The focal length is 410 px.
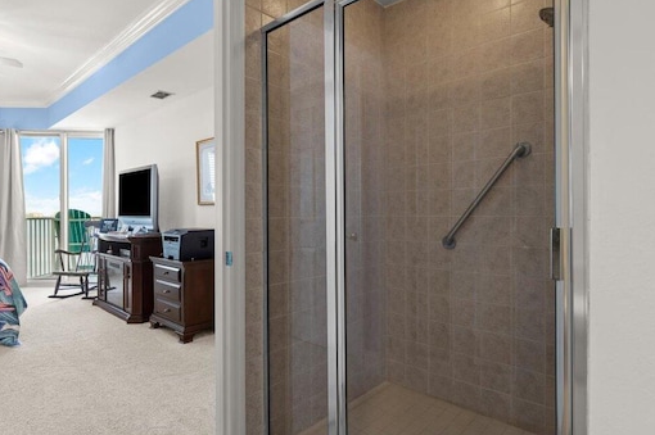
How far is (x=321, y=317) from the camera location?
170 centimetres

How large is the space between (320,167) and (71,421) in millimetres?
1969

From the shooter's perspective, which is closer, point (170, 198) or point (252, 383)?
point (252, 383)

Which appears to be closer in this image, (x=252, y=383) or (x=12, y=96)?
(x=252, y=383)

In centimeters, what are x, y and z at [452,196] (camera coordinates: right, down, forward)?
(55, -9, 181)

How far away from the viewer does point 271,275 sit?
185cm

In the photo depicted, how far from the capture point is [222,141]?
1717 mm

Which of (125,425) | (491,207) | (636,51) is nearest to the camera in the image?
(636,51)

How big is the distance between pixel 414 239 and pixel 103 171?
5395 mm

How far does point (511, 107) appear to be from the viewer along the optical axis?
1.55m

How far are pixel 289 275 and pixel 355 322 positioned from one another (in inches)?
13.9

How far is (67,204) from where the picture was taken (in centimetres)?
622

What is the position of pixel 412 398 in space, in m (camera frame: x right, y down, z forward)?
(0.38, 0.80, 1.82)

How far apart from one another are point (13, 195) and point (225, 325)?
5.79 metres

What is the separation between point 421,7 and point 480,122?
0.54 m

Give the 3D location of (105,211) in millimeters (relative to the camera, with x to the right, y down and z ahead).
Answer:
(-3157, -93, 5944)

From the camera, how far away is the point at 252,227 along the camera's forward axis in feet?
5.89

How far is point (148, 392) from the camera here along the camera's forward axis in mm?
2636

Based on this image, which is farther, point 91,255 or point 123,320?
point 91,255

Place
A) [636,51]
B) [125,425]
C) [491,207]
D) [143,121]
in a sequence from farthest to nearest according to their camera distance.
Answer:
[143,121] → [125,425] → [491,207] → [636,51]

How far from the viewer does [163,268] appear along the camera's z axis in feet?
12.5

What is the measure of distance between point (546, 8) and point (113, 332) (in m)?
4.06

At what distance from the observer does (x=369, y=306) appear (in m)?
1.79
